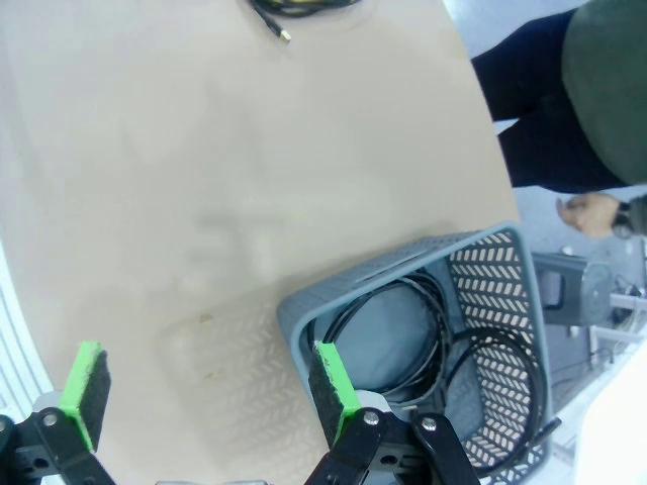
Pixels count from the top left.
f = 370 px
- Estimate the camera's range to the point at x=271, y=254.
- Close to 35.0 centimetres.
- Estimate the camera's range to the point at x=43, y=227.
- Close to 30.1 centimetres.
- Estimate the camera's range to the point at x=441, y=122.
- Close to 38.3 centimetres.
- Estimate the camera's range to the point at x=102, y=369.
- Close to 10.8 centimetres.
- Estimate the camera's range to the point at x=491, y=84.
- Close to 59.7 centimetres.
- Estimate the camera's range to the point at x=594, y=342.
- Close to 113.3 centimetres.
